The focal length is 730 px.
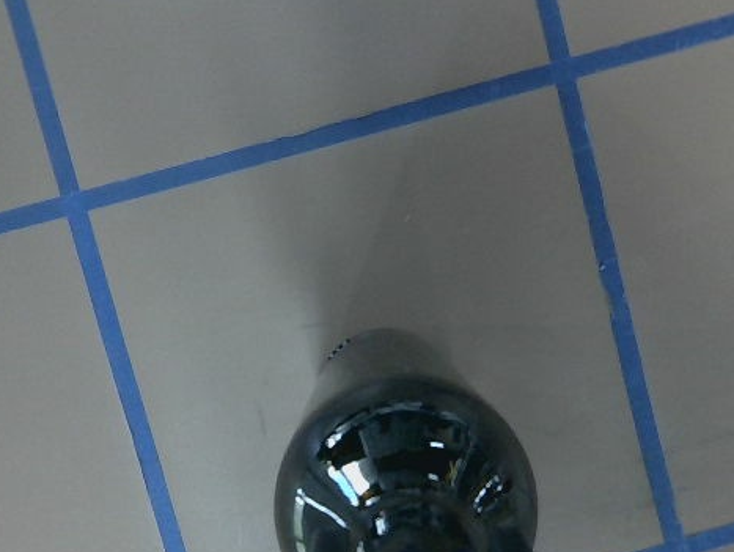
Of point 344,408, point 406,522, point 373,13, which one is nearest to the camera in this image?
point 406,522

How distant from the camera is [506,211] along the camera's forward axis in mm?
352

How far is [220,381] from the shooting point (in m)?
0.354

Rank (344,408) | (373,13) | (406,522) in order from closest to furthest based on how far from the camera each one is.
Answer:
(406,522) < (344,408) < (373,13)

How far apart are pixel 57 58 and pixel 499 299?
239 mm

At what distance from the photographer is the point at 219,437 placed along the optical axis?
35.6cm

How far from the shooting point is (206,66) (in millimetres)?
348

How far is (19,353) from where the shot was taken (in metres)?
0.353

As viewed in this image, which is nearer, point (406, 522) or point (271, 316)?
point (406, 522)

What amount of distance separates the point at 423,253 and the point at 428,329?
37mm

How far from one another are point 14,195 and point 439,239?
0.672ft

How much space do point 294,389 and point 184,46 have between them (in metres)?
0.171

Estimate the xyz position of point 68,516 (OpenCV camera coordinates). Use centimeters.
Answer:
(-14.9, 12.0, 35.7)

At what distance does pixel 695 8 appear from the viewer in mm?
348

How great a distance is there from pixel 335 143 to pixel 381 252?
2.20 inches

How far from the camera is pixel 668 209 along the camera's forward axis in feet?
1.156

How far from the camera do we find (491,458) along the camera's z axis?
0.202m

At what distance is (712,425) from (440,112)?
0.668 feet

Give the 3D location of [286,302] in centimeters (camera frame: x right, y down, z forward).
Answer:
(-3.9, 1.3, 35.3)

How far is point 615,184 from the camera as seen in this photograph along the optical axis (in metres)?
0.352

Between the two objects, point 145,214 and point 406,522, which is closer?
point 406,522

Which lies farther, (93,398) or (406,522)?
(93,398)

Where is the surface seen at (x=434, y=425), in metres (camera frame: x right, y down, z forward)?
(0.019, 0.042, 0.200)
